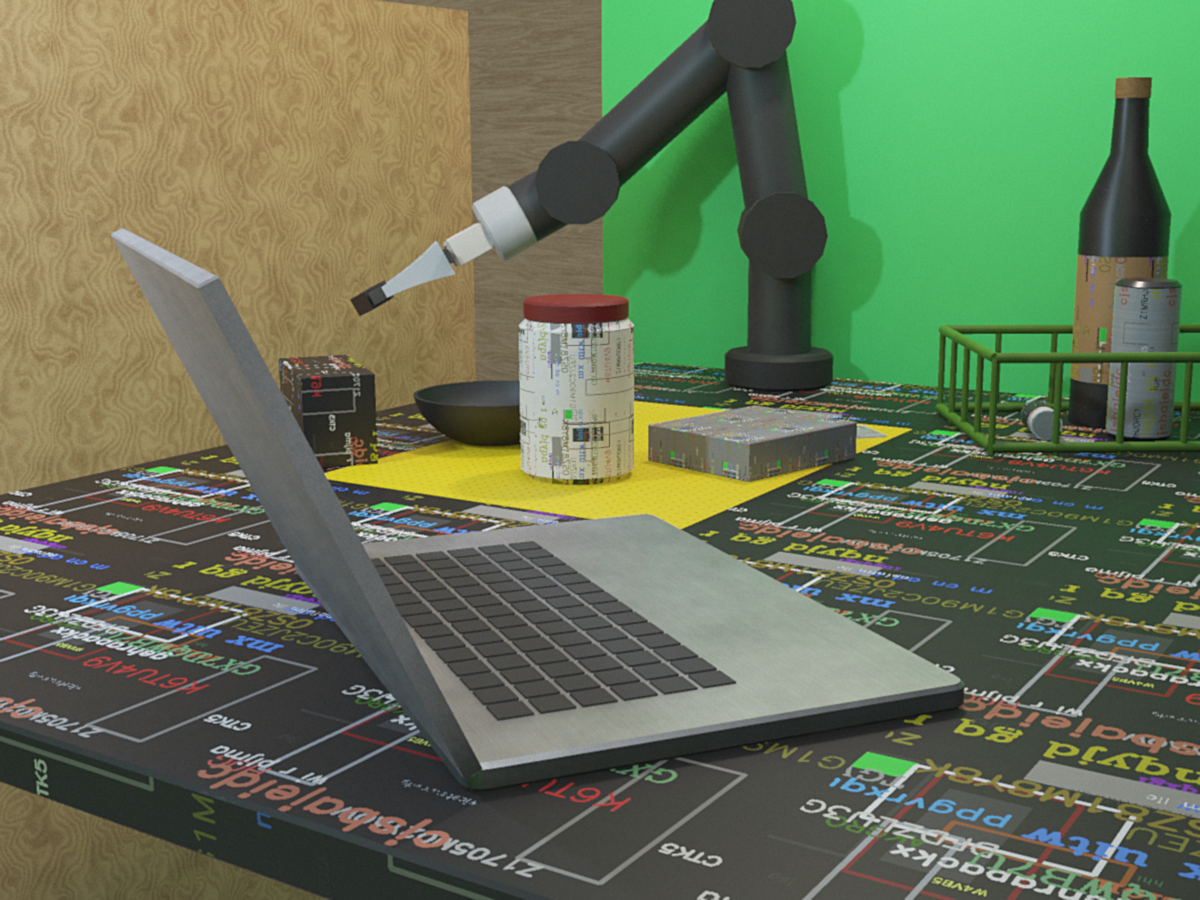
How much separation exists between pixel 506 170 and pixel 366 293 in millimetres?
3859

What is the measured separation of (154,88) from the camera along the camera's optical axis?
1.425m

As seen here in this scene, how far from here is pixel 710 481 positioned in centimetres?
111.1

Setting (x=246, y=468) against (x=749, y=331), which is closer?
(x=246, y=468)

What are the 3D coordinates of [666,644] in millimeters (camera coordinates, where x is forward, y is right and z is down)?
(709, 32, 92)

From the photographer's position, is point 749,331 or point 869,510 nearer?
point 869,510

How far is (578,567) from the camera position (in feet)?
2.768

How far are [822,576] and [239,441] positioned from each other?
342 millimetres

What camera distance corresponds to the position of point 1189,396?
119.0 centimetres

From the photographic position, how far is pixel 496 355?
5514 millimetres

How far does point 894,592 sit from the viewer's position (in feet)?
2.736

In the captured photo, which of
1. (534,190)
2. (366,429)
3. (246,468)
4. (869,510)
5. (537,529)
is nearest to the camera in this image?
(246,468)

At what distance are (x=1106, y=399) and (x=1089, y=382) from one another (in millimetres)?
21

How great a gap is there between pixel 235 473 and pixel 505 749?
620 mm

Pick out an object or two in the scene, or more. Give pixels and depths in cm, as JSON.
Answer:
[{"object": "battery", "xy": [1038, 419], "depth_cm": 125.9}]

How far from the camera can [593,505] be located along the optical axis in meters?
1.039

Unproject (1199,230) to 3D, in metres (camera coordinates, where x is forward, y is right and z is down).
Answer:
(1.382, 0.556, -0.203)

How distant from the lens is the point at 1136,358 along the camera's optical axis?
118.3cm
